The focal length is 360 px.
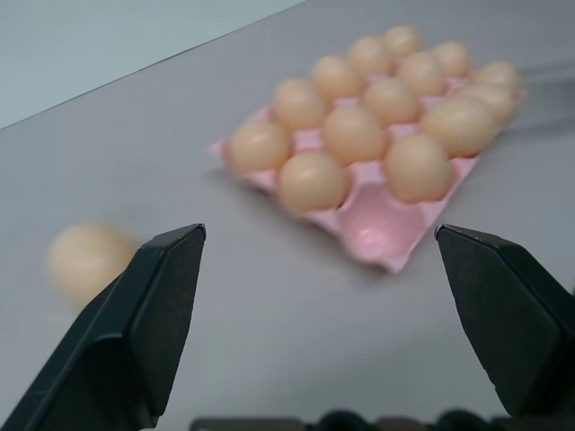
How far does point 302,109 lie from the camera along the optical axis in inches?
9.18

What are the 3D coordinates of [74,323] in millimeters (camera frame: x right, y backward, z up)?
(-38, -62, -19)

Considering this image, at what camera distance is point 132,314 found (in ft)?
0.199

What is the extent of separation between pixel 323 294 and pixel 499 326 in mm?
122

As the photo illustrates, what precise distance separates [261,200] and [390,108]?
105 millimetres

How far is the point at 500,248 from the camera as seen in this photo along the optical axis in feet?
0.254

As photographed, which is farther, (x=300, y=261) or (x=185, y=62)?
(x=185, y=62)

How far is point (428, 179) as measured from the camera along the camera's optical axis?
0.651 ft

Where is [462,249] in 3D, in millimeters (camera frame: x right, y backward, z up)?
(45, -91, -8)

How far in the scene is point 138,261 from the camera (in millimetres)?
72

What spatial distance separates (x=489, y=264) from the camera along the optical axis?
79 millimetres

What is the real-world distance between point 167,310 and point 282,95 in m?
0.192

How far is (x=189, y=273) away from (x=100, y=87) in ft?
0.972

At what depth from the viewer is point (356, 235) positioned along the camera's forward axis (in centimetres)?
20.9

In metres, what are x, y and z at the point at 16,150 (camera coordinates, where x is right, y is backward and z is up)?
(-0.199, -0.256, 0.049)

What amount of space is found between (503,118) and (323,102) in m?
0.124

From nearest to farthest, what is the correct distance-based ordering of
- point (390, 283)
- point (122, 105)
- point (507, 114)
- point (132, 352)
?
point (132, 352) → point (390, 283) → point (507, 114) → point (122, 105)

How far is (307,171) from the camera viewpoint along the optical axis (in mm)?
193

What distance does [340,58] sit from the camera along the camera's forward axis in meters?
0.260

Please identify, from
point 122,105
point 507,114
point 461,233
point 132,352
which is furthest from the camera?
point 122,105

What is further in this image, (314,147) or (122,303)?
(314,147)

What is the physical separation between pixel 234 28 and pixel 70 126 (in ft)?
0.712

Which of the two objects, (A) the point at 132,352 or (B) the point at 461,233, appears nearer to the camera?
(A) the point at 132,352
